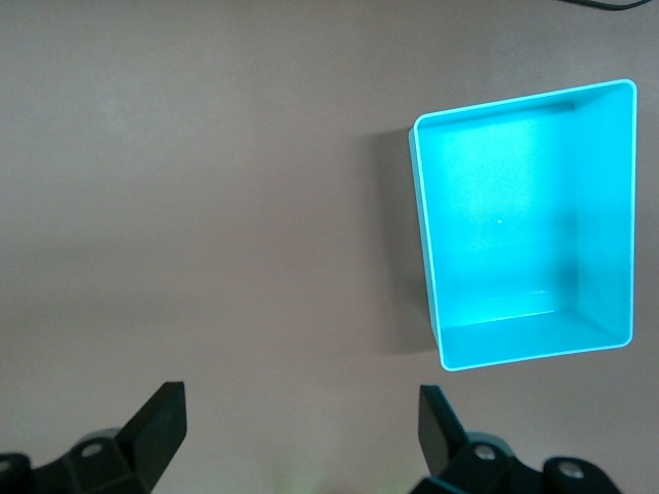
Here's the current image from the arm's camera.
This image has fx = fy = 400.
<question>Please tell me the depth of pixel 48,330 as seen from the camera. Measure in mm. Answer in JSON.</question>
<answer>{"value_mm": 609}</answer>
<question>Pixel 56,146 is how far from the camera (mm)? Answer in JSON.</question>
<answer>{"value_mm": 544}</answer>
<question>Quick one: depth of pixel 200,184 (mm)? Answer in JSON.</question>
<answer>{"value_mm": 554}</answer>
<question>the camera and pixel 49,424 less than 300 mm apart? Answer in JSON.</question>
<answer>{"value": false}</answer>
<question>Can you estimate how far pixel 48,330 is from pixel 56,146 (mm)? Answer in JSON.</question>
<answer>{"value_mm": 281}</answer>
